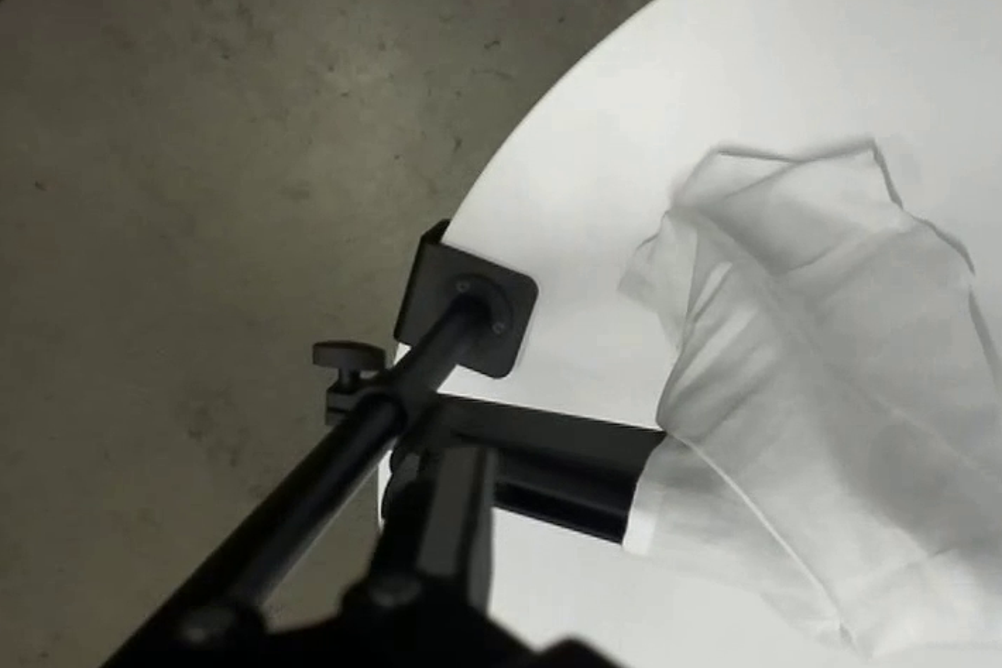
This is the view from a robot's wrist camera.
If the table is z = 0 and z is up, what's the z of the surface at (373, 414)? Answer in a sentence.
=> Its height is 23.0cm.
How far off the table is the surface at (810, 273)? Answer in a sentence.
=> It's 2.5cm up.
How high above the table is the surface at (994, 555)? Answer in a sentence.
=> It's 24.7cm up.
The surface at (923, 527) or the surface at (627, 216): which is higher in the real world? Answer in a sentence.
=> The surface at (923, 527) is higher.
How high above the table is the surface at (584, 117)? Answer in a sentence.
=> It's 0.0cm up.
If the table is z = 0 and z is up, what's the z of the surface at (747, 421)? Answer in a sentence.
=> Its height is 21.3cm.
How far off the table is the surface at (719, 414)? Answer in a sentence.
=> It's 20.3cm up.
